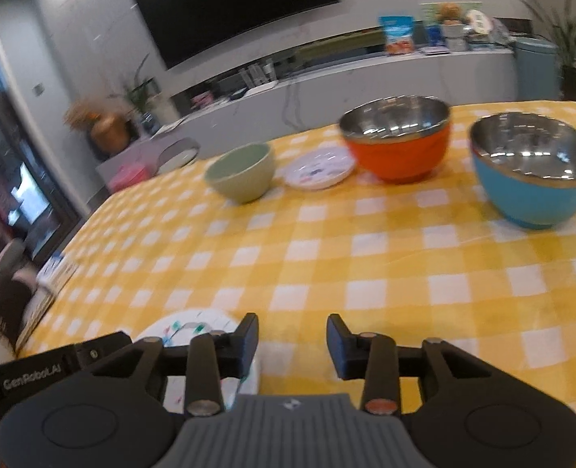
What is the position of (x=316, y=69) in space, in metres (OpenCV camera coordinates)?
(0.156, -0.943, 1.550)

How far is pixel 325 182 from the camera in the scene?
0.333 m

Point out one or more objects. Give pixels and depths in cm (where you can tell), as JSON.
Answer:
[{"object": "green bowl", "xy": [242, 176], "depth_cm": 33.8}, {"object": "small white plate", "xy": [319, 167], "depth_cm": 38.4}, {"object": "blue steel-lined bowl", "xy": [535, 170]}, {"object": "orange steel-lined bowl", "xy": [397, 136]}]

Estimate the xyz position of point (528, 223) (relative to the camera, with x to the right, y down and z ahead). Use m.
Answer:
(0.203, -0.012, 0.197)

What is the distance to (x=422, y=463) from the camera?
1.42 inches

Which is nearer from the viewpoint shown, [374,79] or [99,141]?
[374,79]

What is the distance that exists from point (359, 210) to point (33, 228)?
10.807 feet

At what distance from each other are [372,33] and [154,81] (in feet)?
4.868

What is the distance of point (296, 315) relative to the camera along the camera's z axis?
0.730 ft

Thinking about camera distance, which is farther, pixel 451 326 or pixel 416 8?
pixel 416 8

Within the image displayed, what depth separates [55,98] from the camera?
186.3cm

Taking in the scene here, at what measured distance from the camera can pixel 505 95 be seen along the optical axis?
117.9cm

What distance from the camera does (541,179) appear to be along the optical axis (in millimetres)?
143

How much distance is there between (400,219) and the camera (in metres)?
0.262

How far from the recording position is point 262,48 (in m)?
1.577

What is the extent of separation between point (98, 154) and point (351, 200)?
8.384 ft

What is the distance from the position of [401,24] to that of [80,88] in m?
2.470

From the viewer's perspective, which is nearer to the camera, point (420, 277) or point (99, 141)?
point (420, 277)
